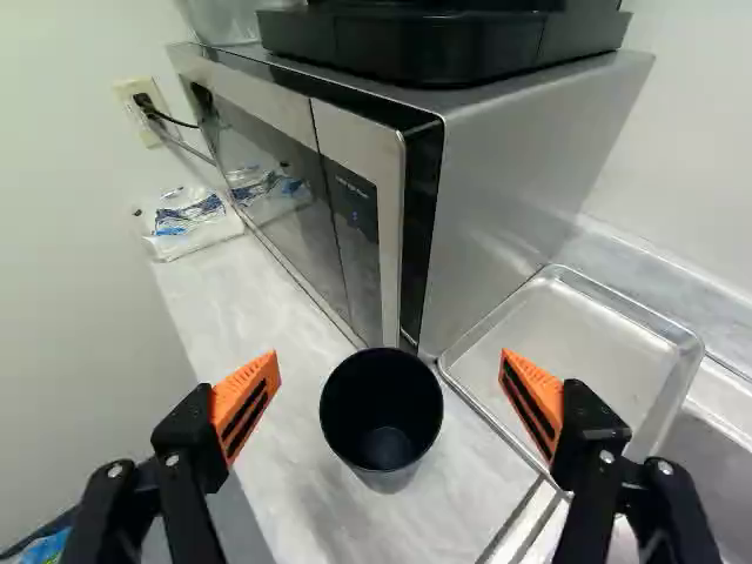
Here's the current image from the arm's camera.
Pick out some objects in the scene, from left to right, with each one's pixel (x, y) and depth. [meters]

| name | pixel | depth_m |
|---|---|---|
| wall power outlet | [125, 91] | 0.469 |
| black power plug | [142, 100] | 0.490 |
| clear plastic bag | [179, 222] | 0.557 |
| clear plastic container | [214, 22] | 0.313 |
| black cup | [381, 410] | 0.314 |
| stainless steel microwave | [407, 215] | 0.164 |
| black appliance | [416, 42] | 0.160 |
| metal baking tray | [643, 363] | 0.392 |

